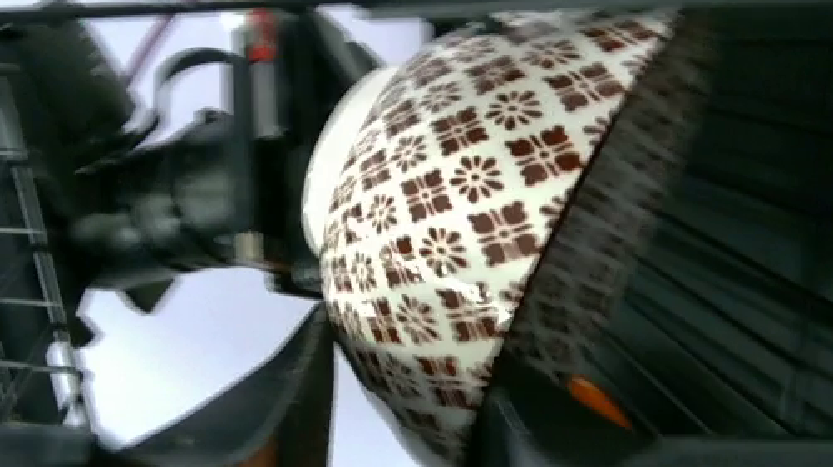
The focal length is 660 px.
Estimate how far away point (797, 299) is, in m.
0.180
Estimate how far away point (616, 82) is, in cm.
9.7
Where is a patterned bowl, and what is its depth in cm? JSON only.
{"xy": [501, 181], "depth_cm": 9.6}
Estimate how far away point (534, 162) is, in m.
0.095
